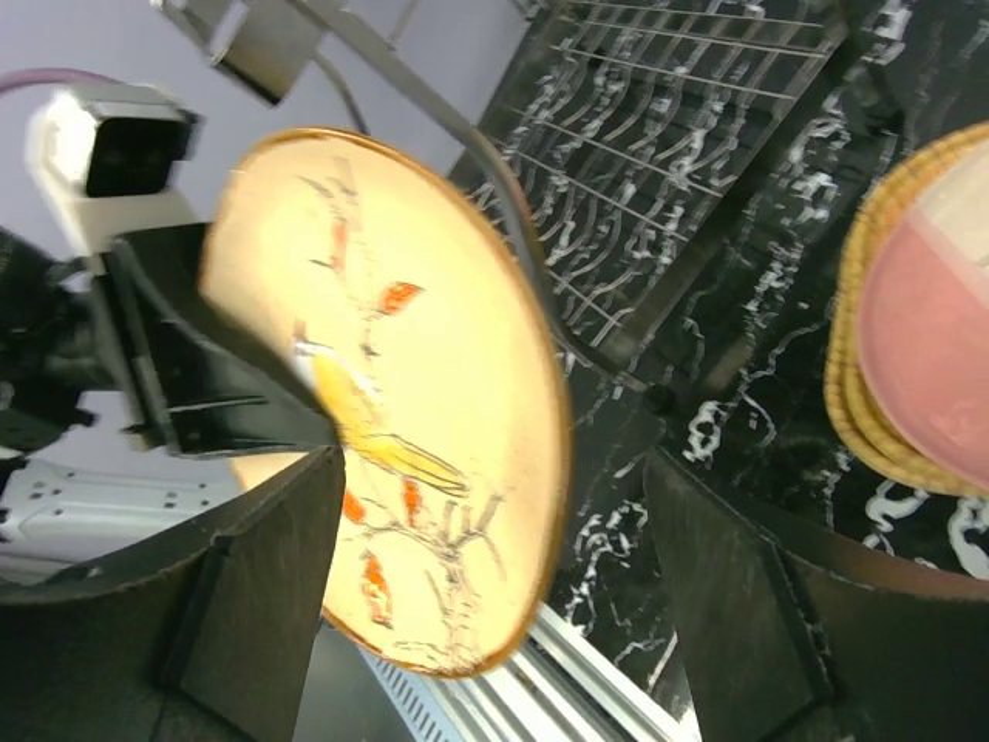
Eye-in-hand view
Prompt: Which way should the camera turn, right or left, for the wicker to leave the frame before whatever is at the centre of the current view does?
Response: Left

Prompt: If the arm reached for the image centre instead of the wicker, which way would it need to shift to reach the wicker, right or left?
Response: Right

